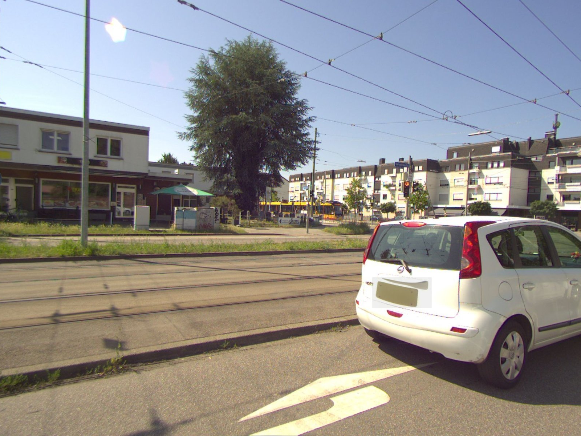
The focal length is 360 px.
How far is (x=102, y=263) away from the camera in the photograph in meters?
8.46

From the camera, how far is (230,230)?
2288 cm

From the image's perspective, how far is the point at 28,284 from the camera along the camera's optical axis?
6081 millimetres

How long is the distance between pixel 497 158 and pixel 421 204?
51.9 ft

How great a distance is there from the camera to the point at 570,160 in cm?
6567

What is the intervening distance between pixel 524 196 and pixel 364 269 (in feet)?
246

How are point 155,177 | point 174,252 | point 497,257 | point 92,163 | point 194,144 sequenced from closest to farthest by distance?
1. point 497,257
2. point 174,252
3. point 92,163
4. point 155,177
5. point 194,144

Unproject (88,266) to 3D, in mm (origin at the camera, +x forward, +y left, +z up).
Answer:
(8098, 4707, -1084)

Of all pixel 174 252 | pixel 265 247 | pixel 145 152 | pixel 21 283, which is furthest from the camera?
pixel 145 152

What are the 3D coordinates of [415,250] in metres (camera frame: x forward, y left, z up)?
(4.19, -1.43, -0.36)

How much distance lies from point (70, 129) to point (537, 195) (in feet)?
235

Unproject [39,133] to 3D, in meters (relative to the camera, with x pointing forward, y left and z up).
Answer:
(22.76, 16.53, 5.34)

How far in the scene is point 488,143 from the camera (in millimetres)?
69455

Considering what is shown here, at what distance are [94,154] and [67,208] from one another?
444 cm

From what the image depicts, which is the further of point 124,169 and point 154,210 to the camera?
point 154,210

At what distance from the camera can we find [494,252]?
4026 mm

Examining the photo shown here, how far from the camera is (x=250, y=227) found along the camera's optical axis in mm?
25074

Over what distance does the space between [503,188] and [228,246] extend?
214ft

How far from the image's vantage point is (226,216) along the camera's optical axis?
3498 centimetres

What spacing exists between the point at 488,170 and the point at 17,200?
69252mm

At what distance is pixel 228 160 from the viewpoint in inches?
1454

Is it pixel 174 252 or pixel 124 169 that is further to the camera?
pixel 124 169

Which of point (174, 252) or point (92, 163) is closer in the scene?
point (174, 252)
